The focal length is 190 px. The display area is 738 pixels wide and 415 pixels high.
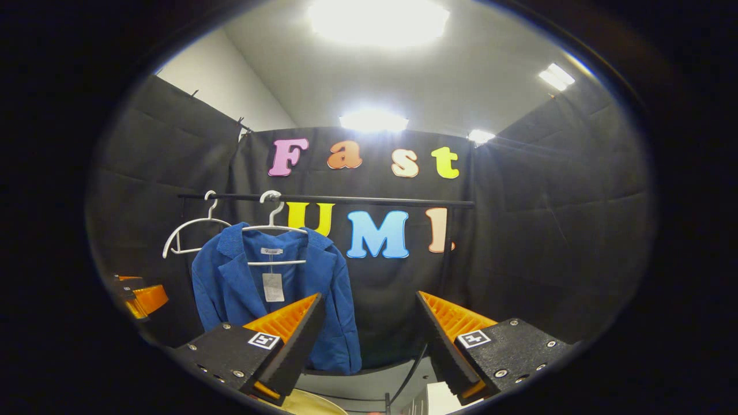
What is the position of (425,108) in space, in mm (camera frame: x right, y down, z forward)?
(857, -1857, 2384)

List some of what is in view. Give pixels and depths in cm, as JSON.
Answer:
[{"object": "jacket", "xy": [230, 288], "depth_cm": 26.9}]

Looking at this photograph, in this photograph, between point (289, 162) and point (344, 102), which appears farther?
point (344, 102)

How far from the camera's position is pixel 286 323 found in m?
0.091

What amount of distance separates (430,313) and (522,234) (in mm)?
879

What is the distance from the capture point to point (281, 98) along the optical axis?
2.145m

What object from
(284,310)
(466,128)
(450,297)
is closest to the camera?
(284,310)

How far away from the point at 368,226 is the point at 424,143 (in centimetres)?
78.8

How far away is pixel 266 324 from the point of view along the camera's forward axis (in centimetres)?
7.9

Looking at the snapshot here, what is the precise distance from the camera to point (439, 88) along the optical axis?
1.867 meters

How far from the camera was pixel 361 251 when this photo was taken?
39.87 inches

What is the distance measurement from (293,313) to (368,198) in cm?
33.3

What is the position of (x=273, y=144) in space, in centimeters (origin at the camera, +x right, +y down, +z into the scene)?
(-74.3, -58.8, 118.4)

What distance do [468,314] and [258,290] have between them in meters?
0.445

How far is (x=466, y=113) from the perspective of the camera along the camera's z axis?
7.601ft

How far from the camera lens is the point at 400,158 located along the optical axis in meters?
1.196

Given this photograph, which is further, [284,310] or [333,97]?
[333,97]

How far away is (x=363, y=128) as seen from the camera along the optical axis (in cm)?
126.0
